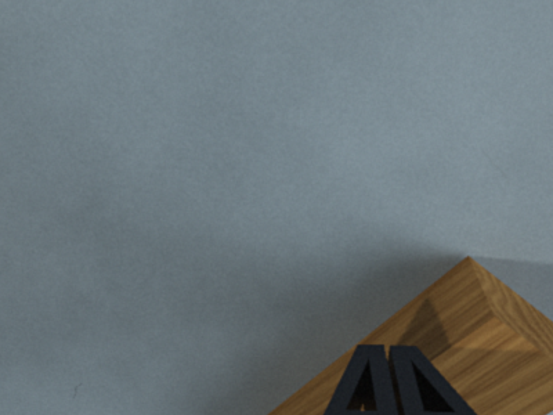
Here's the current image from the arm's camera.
whats closer to the camera point x=261, y=231 or point x=93, y=379 Answer: Looking at point x=261, y=231 and point x=93, y=379, the camera sits closer to point x=261, y=231.
Let me know the depth of the block at pixel x=466, y=346. A rough figure will do. Answer: The range from the camera to the block at pixel x=466, y=346 is 9 centimetres.
How far is the block at pixel x=466, y=346 located from point x=203, y=197? A rough figure will do. Answer: The Euclidean distance from the block at pixel x=466, y=346 to point x=203, y=197 measures 6 centimetres.
camera to point x=209, y=96 distance pls
A rough figure will do. Answer: The camera is separated from point x=209, y=96 by 9 centimetres.
